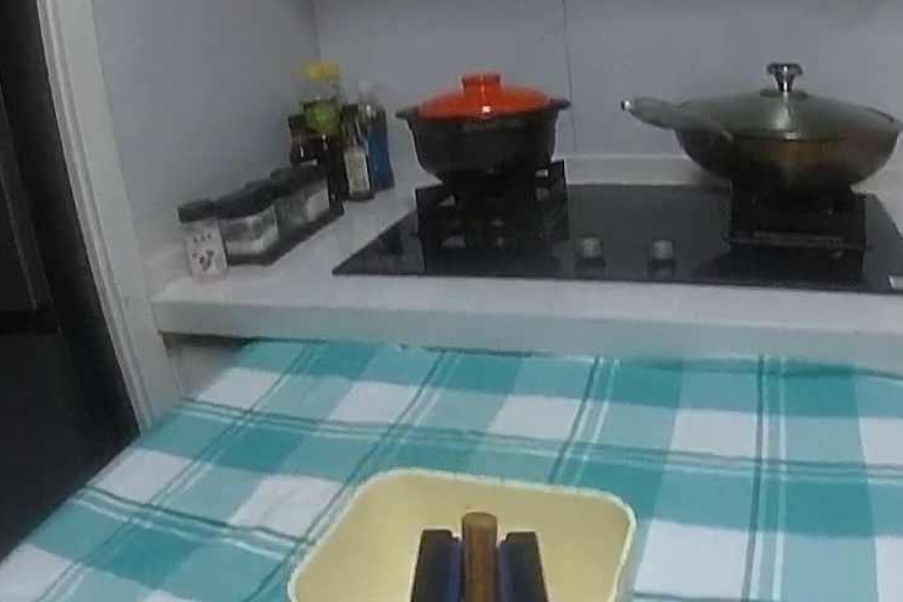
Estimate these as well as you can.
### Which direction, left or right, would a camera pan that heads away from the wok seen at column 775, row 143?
left

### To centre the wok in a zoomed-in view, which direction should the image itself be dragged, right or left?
left

